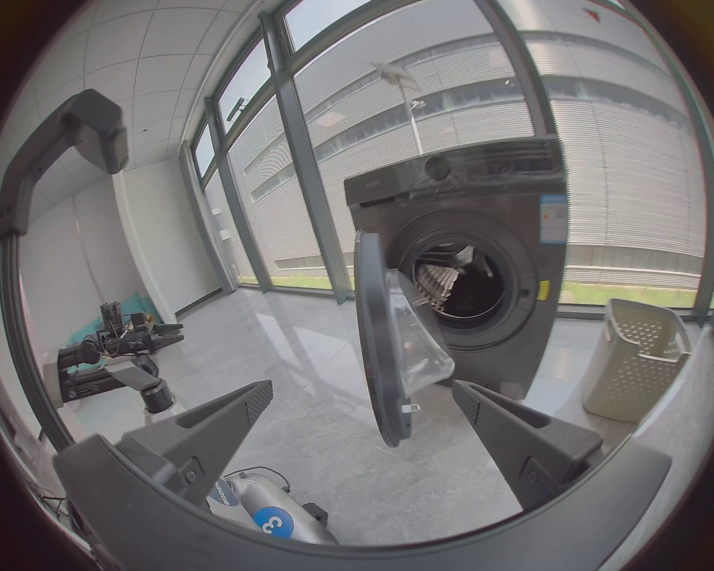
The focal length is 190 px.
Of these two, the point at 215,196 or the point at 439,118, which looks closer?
the point at 439,118

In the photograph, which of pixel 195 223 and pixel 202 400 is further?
pixel 195 223

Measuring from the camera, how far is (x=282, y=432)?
66.9 cm

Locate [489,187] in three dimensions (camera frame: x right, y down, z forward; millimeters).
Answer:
(286, -213, 343)

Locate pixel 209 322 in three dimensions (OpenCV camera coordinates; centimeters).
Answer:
(-188.9, 47.4, 206.7)

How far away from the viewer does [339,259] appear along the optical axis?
5.208 ft

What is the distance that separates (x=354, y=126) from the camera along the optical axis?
1036 millimetres

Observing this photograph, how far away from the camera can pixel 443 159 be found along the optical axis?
1.215ft

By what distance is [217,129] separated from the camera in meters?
1.680

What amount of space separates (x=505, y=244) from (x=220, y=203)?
11.136 ft

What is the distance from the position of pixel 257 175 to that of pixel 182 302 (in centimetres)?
273.3

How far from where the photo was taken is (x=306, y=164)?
4.116 feet

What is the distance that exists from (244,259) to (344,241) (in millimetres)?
2028

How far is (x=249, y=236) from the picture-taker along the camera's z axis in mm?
2229

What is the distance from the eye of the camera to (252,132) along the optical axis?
4.890ft

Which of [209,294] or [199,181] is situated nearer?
[199,181]

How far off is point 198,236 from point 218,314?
5.896 feet
